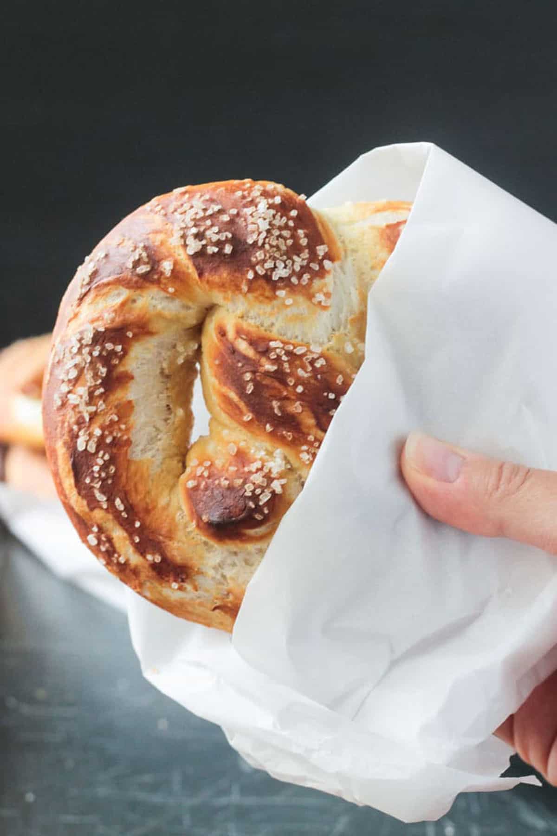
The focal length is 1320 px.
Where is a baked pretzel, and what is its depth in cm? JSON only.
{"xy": [250, 367], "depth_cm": 29.6}
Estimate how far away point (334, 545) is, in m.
0.289
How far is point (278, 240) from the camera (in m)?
0.298
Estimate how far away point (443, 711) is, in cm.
29.3
